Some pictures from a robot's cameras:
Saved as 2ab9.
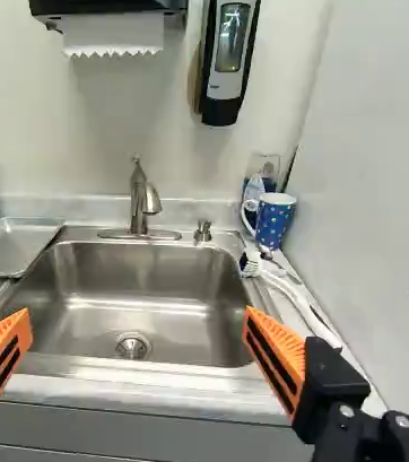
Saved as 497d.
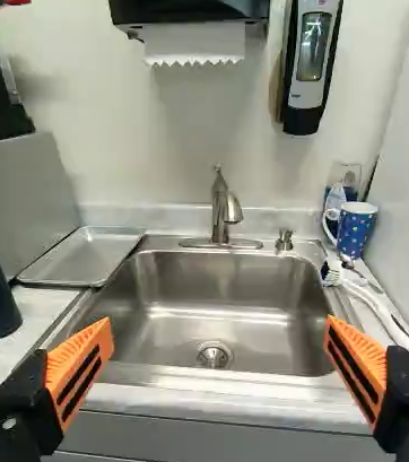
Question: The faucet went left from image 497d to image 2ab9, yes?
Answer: yes

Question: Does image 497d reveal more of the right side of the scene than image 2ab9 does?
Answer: no

